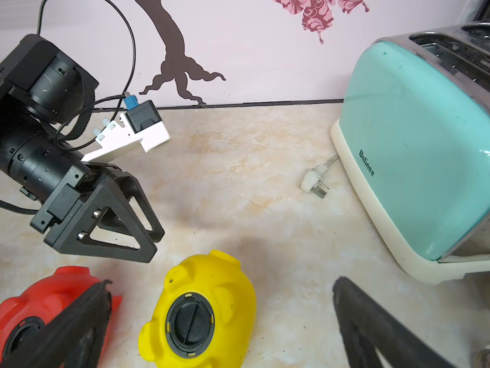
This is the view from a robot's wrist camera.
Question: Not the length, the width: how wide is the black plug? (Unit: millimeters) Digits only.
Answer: 45

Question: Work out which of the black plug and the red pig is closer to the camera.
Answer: black plug

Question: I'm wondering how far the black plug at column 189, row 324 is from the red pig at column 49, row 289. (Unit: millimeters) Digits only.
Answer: 162

